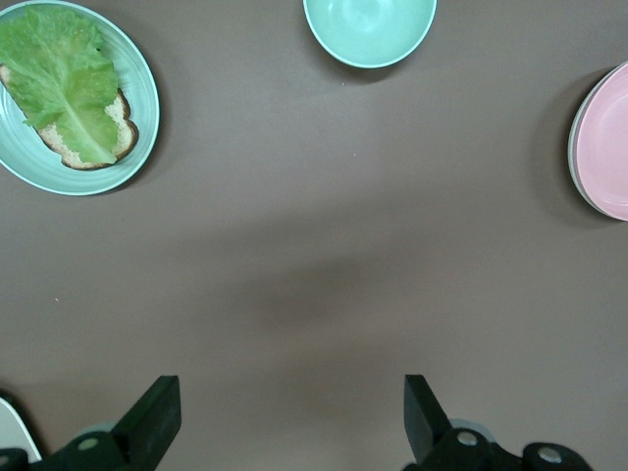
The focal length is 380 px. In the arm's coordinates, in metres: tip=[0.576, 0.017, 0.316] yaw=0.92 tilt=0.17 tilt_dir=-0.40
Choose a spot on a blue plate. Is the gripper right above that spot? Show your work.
Blue plate: at (365, 33)
Going straight down, the gripper lands at: (297, 225)
Error right in the image ≈ 0.082 m
Error up in the image ≈ 0.214 m
Image right, in the arm's axes = (cos(yaw), sin(yaw)) = (cos(0.92), sin(0.92)) = (0.606, 0.796)
Image up, in the arm's axes = (-sin(yaw), cos(yaw)) = (-0.796, 0.606)
Move = error right * image right + error up * image up = 0.082 * (0.606, 0.796) + 0.214 * (-0.796, 0.606) = (-0.121, 0.195) m
Target = tip + move = (0.576, 0.017) + (-0.121, 0.195) = (0.455, 0.212) m
Distance to move = sqrt((-0.121)^2 + 0.195^2) = 0.229 m
Lined up (within 0.02 m)? 0.229 >= 0.02, so no
